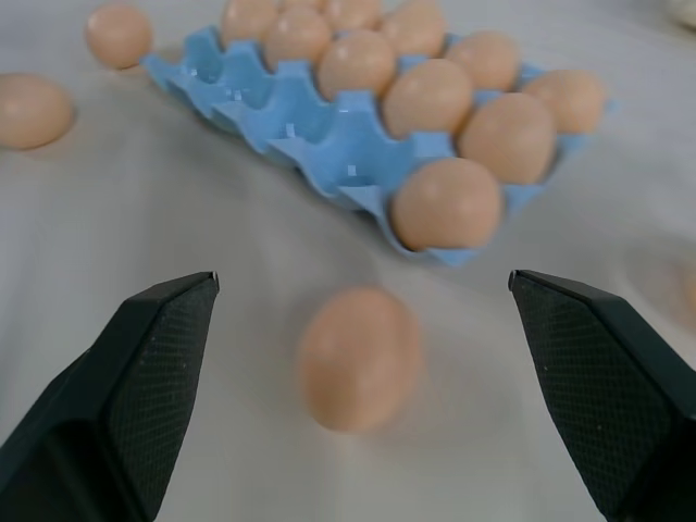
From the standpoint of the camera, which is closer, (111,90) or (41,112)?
(41,112)

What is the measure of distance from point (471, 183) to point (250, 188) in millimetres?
118

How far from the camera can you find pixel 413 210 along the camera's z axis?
17.1 centimetres

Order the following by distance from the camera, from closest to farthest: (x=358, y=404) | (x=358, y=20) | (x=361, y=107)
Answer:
1. (x=358, y=404)
2. (x=361, y=107)
3. (x=358, y=20)

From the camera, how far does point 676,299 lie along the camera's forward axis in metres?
0.171

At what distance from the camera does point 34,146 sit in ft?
0.826

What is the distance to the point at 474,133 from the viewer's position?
0.638ft

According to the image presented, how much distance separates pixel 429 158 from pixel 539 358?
0.121 metres

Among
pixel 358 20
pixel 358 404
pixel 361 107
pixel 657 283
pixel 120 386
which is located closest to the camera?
pixel 120 386

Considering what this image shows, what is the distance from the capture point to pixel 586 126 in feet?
0.675

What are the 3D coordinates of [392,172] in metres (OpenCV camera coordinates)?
(0.024, -0.041, 0.206)

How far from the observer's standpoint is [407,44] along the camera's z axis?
0.251 metres

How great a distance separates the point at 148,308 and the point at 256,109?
202 millimetres

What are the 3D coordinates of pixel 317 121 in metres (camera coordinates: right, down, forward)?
(-0.013, -0.075, 0.235)

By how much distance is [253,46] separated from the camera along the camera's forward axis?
26.5 centimetres

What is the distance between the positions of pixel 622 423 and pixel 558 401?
18mm

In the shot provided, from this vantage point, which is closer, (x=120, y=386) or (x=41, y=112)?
(x=120, y=386)

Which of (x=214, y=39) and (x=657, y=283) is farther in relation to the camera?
(x=214, y=39)

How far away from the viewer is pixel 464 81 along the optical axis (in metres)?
0.211

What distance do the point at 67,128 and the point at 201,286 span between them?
244 millimetres

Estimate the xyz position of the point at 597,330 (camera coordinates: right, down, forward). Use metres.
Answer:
(0.042, 0.012, 0.070)

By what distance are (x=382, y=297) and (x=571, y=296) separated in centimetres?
7.5

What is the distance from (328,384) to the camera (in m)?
0.128
